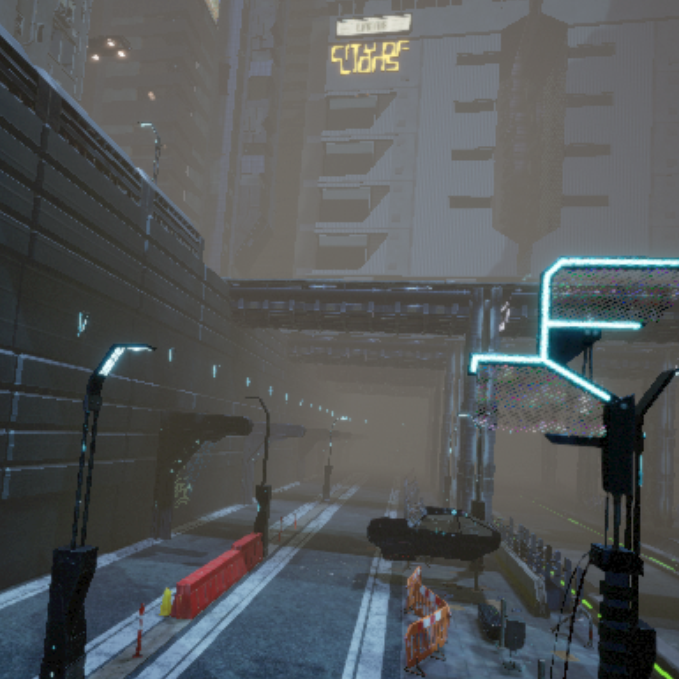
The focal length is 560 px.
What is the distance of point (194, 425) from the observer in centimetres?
2112

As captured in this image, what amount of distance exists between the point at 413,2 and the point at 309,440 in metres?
59.4

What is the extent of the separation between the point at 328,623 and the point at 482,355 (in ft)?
31.6

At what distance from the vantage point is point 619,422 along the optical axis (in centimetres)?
603

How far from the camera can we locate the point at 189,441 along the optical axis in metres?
21.2

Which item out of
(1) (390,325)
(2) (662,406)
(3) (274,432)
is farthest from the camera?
(2) (662,406)

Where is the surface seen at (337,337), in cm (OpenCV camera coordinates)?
(-38, 6, 4357)

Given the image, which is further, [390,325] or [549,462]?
[549,462]

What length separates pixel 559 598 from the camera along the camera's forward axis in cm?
1636

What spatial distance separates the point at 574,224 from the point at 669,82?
62.1 feet

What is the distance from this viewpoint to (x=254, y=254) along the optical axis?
72265mm

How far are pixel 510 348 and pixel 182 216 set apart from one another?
2645 centimetres

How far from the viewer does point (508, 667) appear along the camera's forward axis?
37.9ft

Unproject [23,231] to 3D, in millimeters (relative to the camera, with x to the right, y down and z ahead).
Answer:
(-7798, -2605, 13362)

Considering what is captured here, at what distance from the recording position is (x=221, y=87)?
6846 centimetres

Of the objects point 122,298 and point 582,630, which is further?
point 122,298

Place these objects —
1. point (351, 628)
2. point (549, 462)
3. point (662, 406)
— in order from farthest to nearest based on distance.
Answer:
1. point (549, 462)
2. point (662, 406)
3. point (351, 628)

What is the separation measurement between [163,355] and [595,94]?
67566 millimetres

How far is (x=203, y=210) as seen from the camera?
65.6 m

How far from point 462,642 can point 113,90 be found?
6337 cm

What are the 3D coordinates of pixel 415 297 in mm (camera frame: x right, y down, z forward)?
(3493, -1904, 28230)

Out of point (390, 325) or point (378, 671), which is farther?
point (390, 325)

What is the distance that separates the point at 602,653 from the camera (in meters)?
5.71
